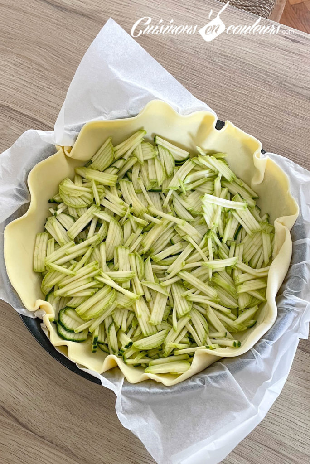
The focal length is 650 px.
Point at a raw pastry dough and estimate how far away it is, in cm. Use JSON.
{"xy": [187, 139], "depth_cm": 67.3}
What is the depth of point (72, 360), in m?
0.570
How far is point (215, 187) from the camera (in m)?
0.660
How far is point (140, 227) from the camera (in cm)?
65.4
